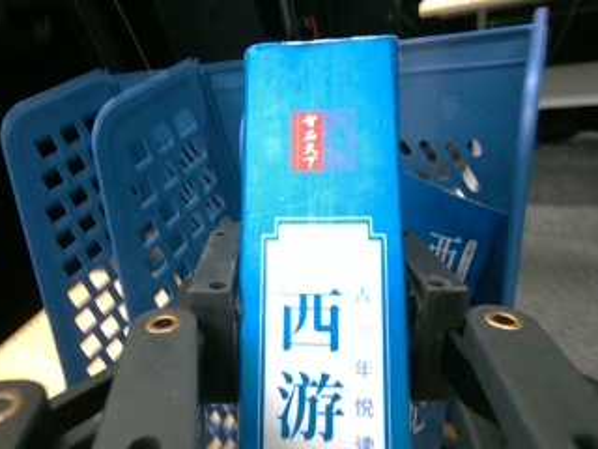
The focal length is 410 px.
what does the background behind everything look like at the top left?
dark, almost black
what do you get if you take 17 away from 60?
60 minus 17 is 43.
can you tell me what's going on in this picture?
a dark gripper is holding a blue book with chinese writing on it, in front of a blue plastic holder with holes in its sides.
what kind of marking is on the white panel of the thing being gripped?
it has chinese characters printed on it, with the biggest ones in blue.
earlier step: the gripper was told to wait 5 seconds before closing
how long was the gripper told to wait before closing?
5 seconds
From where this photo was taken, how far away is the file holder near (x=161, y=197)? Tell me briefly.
0.213 metres or so.
